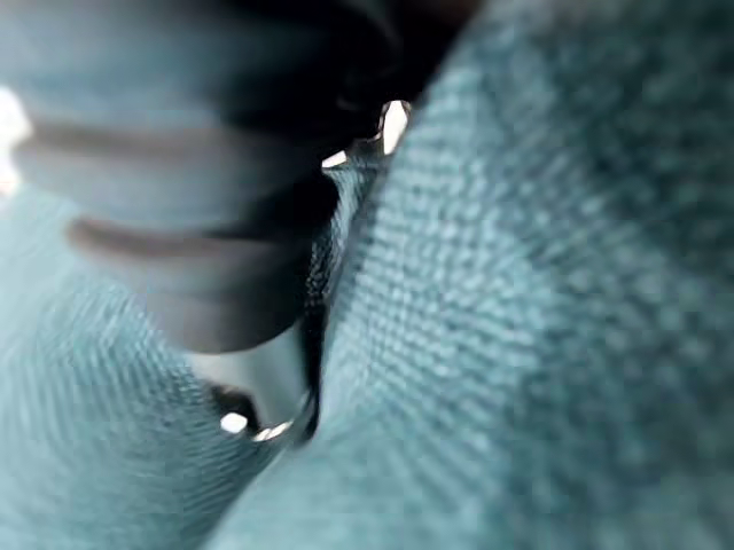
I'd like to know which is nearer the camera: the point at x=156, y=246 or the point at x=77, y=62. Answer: The point at x=77, y=62, by the look of it.
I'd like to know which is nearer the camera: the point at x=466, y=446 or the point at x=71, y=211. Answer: The point at x=466, y=446, by the look of it.
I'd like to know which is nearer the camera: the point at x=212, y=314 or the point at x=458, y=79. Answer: The point at x=458, y=79, by the look of it.
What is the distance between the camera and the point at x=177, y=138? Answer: 4.4 cm or so.
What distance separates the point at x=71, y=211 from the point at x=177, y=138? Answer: Straight line: 3.4 cm.
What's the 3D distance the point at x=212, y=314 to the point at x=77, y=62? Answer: It's about 6.2 cm.
